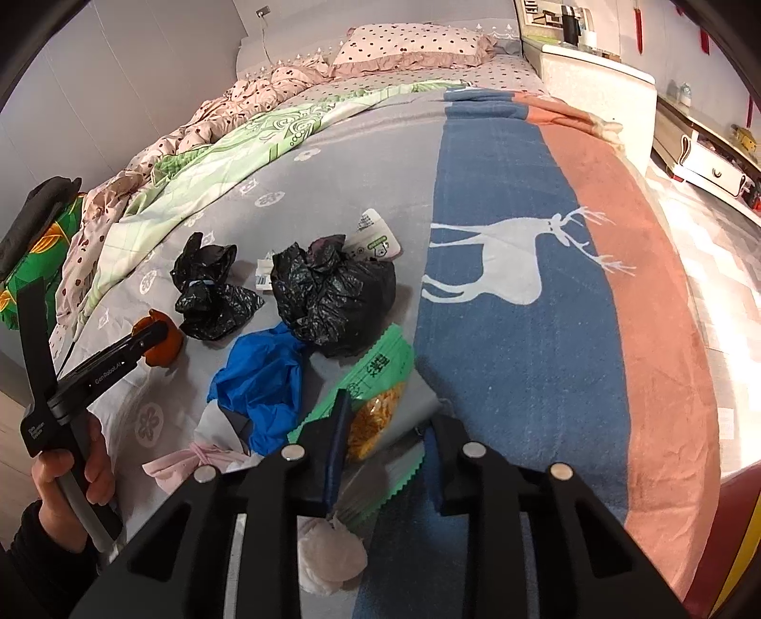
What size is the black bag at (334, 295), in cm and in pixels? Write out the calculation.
Real size ≈ 7.9 cm
Edges: (273, 259), (382, 323)
Size in the image = √((382 - 273)² + (323 - 259)²) = 126 px
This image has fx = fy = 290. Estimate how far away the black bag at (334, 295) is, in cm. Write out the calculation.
Depth = focal length × real size / size in the image = 290 × 7.9 / 126 = 18.2 cm
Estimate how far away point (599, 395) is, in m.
0.123
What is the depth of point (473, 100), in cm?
39.5
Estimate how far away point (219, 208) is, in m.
0.401
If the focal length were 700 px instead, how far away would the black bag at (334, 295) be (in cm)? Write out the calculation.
Depth = focal length × real size / size in the image = 700 × 7.9 / 126 = 43.9 cm
